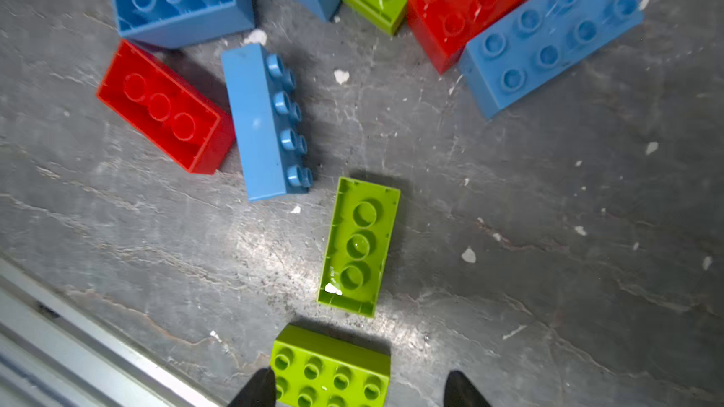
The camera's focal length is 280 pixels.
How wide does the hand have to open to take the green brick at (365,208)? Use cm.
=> 3.1 cm wide.
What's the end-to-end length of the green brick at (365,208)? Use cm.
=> It measures roughly 6.4 cm.
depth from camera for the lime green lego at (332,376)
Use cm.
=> That's 14.4 cm.
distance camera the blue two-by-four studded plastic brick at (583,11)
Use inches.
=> It's 4.6 in away.
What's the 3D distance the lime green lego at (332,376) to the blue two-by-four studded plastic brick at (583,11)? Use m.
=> It comes to 0.192 m.
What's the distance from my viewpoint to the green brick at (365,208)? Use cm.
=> Maybe 14.7 cm.
